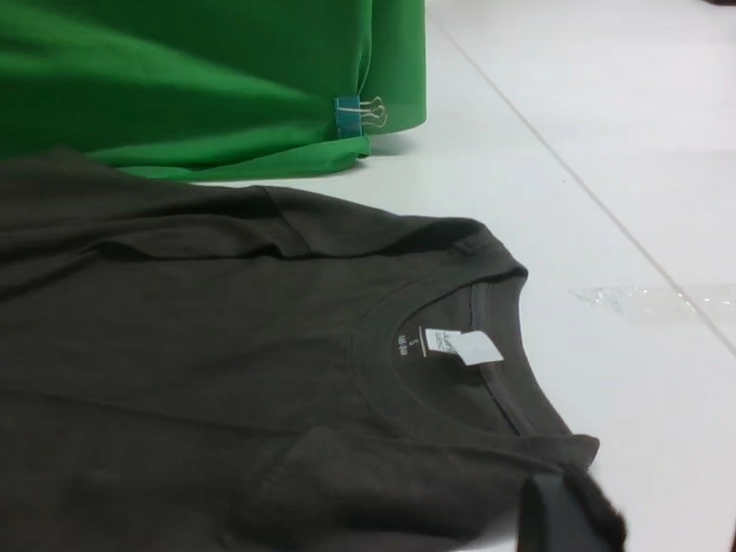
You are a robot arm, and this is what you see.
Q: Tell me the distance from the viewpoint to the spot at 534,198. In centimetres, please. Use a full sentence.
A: From where the picture was taken, the spot at 534,198 is about 60.6 cm away.
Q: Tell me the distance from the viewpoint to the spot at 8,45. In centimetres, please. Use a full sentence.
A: From where the picture was taken, the spot at 8,45 is about 58.6 cm away.
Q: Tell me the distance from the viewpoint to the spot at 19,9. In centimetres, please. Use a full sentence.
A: From where the picture was taken, the spot at 19,9 is about 57.7 cm away.
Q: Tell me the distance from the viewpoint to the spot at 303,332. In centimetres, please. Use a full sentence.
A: From where the picture was taken, the spot at 303,332 is about 42.7 cm away.
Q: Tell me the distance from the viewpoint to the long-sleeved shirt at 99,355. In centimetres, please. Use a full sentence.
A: From where the picture was taken, the long-sleeved shirt at 99,355 is about 39.0 cm away.
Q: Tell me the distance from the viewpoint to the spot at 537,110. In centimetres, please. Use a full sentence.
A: From where the picture was taken, the spot at 537,110 is about 77.1 cm away.
